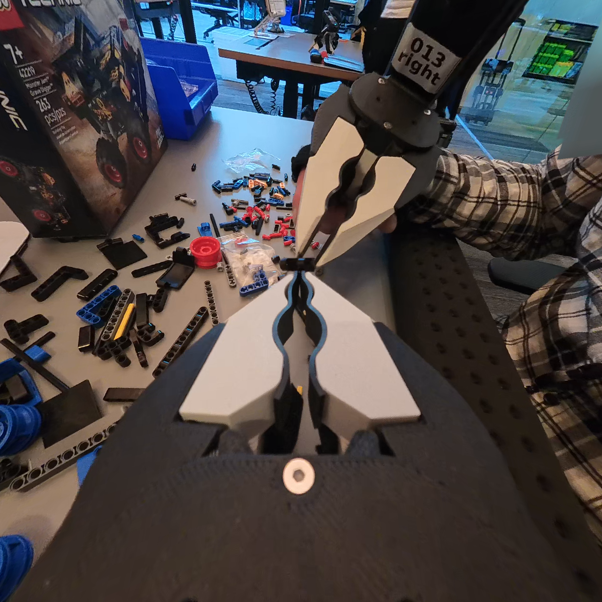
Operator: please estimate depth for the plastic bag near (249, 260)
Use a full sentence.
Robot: The plastic bag near (249, 260) has a depth from the camera of 11.1 inches.
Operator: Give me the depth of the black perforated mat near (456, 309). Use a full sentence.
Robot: The range from the camera to the black perforated mat near (456, 309) is 9.6 inches.
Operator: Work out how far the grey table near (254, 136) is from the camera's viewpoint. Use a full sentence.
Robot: From the viewpoint of this photo, the grey table near (254, 136) is 19.9 inches away.
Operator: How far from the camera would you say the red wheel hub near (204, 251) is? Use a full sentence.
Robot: The range from the camera to the red wheel hub near (204, 251) is 10.6 inches.
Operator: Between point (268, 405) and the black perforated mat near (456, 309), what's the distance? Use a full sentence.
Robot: The segment joining point (268, 405) and the black perforated mat near (456, 309) has a length of 9.4 inches.
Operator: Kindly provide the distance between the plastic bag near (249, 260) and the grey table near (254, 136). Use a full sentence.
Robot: The segment joining the plastic bag near (249, 260) and the grey table near (254, 136) has a length of 14.3 inches.
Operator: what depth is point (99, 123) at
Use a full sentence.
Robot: Point (99, 123) appears at a camera distance of 10.3 inches.
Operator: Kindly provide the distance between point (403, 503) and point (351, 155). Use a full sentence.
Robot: The straight-line distance between point (403, 503) and point (351, 155) is 7.0 inches.
